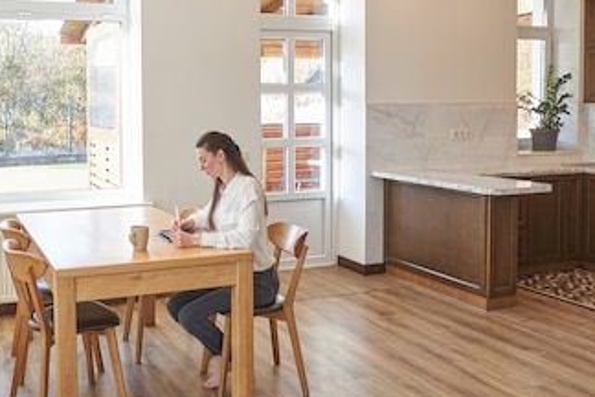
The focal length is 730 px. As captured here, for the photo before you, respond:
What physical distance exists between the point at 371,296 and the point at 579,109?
3192mm

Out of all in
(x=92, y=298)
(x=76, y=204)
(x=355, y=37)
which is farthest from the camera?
(x=355, y=37)

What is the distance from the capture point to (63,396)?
3.06 meters

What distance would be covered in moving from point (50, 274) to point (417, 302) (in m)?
3.33

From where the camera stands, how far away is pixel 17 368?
3.61 metres

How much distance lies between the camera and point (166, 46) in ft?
18.4

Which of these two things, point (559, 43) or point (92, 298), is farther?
point (559, 43)

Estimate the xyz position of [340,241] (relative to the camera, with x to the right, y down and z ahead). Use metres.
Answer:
(0.38, 0.40, 6.90)

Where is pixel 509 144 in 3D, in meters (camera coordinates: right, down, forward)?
(1.96, -0.51, 7.21)

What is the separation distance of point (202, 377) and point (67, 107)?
8.80 feet

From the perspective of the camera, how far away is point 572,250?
22.8ft

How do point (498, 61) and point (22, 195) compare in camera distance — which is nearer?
point (22, 195)

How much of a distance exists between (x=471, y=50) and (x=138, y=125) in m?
3.21

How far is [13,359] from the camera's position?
420 centimetres

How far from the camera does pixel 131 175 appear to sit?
5769 mm

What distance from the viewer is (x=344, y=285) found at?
6.21 metres

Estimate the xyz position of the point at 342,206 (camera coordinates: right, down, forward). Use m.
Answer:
(0.40, 0.07, 6.85)

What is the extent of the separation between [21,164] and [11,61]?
794 millimetres

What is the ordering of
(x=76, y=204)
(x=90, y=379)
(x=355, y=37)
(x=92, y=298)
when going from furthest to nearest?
(x=355, y=37) > (x=76, y=204) > (x=90, y=379) > (x=92, y=298)

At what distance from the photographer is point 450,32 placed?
686 centimetres

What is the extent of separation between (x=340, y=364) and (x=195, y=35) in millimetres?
2844

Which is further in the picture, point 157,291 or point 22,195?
point 22,195

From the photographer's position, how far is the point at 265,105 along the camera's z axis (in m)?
6.50
